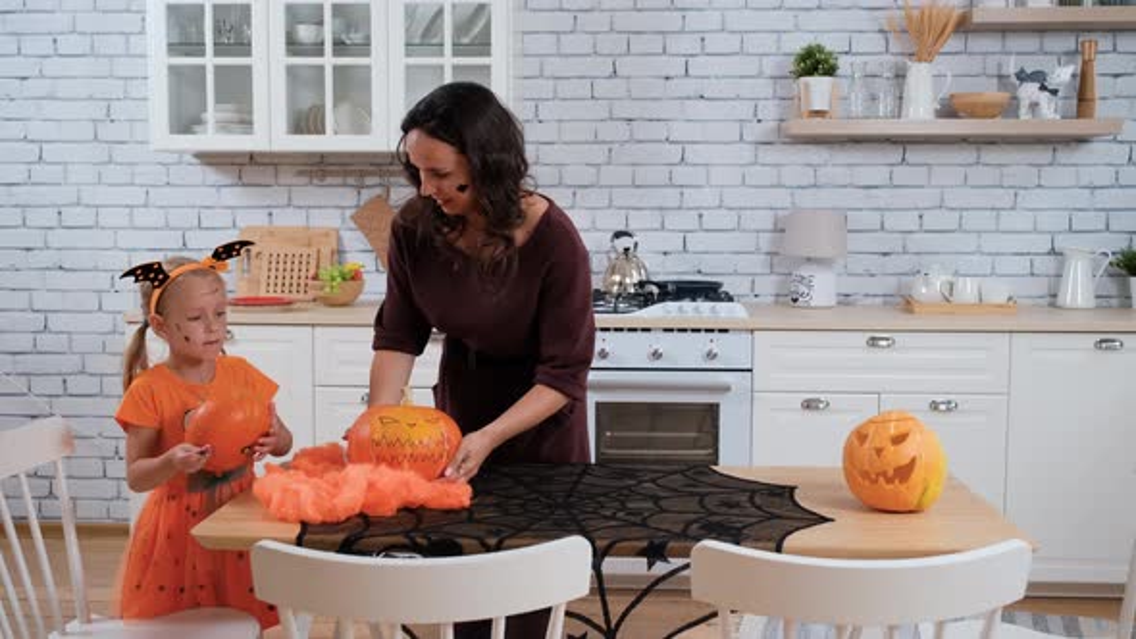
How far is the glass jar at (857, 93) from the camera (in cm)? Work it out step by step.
Edges: (859, 60), (858, 118)
Real span ≈ 20.7 cm
Span in the image = √((859 − 858)² + (118 − 60)²) = 58 px
Focal length ≈ 1200 px
Depth = focal length × real span ÷ span in the image = 1200 × 20.7 ÷ 58 = 428.3 cm
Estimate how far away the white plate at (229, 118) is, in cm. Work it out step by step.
Edges: (201, 117), (249, 118)
Real span ≈ 16.5 cm
Span in the image = √((249 − 201)² + (118 − 117)²) = 48 px
Depth = focal length × real span ÷ span in the image = 1200 × 16.5 ÷ 48 = 412.5 cm
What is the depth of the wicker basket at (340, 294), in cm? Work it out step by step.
Edges: (311, 289), (364, 288)
Real span ≈ 18.6 cm
Span in the image = √((364 − 311)² + (289 − 288)²) = 53 px
Depth = focal length × real span ÷ span in the image = 1200 × 18.6 ÷ 53 = 421.1 cm
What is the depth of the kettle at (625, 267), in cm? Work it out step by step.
Edges: (624, 229), (624, 295)
Real span ≈ 23.2 cm
Span in the image = 295 − 229 = 66 px
Depth = focal length × real span ÷ span in the image = 1200 × 23.2 ÷ 66 = 421.8 cm
